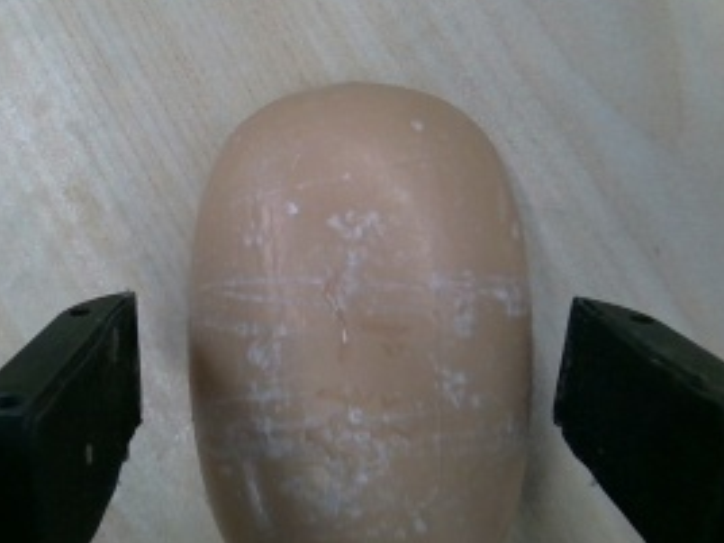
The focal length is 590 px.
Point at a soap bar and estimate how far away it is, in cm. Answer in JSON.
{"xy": [360, 298], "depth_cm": 9.2}
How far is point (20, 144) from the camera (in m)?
0.12
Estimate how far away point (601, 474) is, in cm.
8.5
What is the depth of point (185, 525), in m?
0.12
